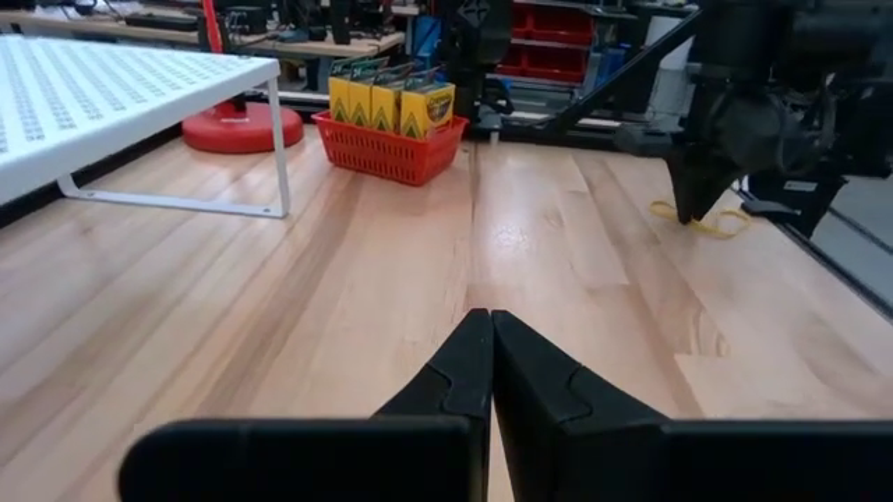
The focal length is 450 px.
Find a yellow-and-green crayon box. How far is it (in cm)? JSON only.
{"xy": [426, 102], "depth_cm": 46.7}
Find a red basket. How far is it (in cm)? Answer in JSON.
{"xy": [395, 158], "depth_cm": 49.7}
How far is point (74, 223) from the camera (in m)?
0.39
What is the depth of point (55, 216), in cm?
39.6
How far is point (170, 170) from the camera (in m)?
0.50
